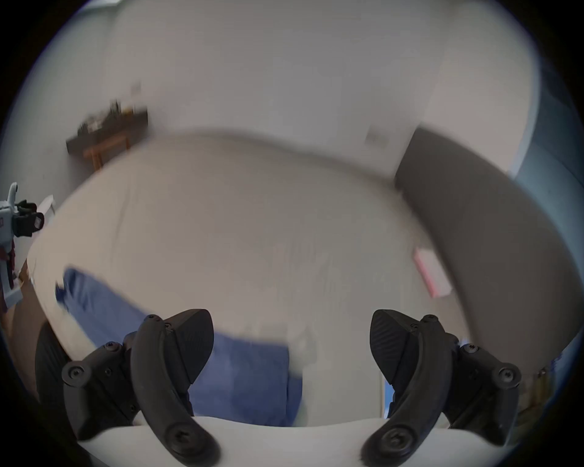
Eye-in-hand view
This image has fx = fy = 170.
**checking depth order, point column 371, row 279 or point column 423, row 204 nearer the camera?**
Point column 371, row 279.

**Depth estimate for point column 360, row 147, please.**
Around 113.1 cm.

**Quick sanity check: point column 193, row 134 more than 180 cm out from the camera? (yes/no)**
No.

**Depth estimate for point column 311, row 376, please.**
Around 27.9 cm.

